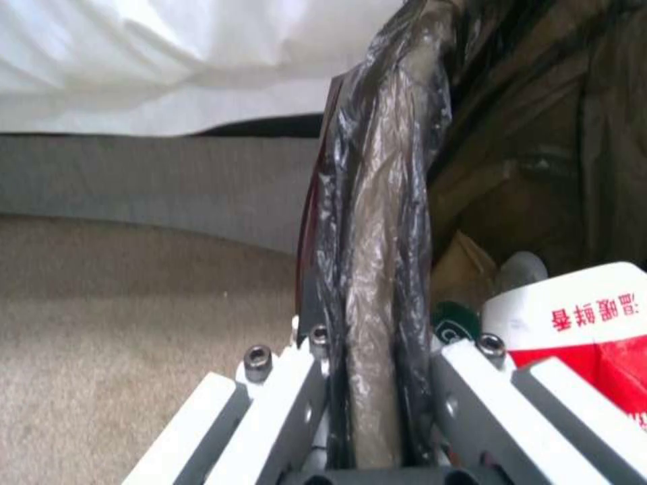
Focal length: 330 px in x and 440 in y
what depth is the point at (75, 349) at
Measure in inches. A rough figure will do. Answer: 17 in
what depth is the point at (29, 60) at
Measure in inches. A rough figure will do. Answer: 11 in
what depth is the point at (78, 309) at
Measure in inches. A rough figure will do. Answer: 19 in
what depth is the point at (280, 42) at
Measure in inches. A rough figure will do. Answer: 11 in
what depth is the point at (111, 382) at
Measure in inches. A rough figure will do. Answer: 17 in
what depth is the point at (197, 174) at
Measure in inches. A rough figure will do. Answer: 19 in
